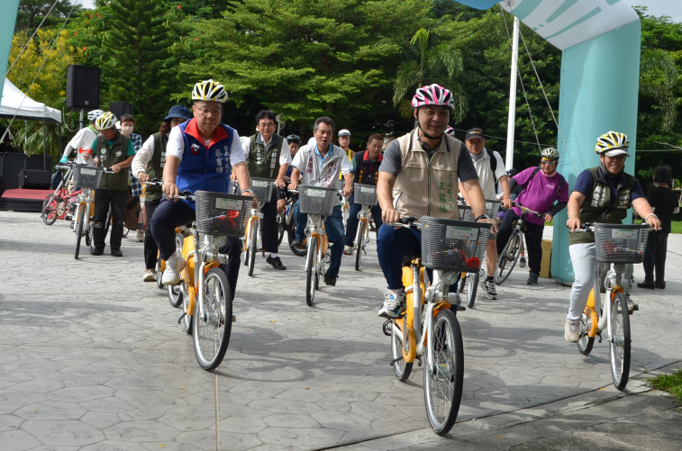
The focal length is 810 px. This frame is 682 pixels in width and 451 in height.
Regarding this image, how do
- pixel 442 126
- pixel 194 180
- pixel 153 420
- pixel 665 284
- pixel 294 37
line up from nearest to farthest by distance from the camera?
pixel 153 420
pixel 442 126
pixel 194 180
pixel 665 284
pixel 294 37

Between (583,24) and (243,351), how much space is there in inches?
291

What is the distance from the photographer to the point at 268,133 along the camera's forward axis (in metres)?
10.5

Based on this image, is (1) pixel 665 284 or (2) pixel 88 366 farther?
(1) pixel 665 284

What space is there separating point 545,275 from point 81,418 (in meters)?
8.73

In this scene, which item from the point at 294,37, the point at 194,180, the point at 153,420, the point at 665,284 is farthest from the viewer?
the point at 294,37

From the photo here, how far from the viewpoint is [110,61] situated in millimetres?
40968

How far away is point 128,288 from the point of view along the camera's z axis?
8.82 m

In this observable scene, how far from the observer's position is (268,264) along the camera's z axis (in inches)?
451

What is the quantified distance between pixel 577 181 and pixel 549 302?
339 cm

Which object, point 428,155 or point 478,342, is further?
point 478,342

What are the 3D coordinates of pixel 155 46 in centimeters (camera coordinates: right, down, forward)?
(-937, -906, 4073)

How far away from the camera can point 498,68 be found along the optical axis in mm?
42542

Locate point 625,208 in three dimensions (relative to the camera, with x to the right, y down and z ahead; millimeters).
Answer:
(2389, -144, 6745)

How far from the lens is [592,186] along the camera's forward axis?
260 inches

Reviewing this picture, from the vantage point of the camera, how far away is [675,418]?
17.0 feet

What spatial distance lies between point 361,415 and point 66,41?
46393 millimetres

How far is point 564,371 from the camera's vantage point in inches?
248

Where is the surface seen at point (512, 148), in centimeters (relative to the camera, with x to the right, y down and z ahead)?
(596, -267, 2799)

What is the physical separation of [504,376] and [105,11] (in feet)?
133

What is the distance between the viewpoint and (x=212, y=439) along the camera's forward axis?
168 inches

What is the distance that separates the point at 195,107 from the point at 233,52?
109ft

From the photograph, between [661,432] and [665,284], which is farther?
[665,284]
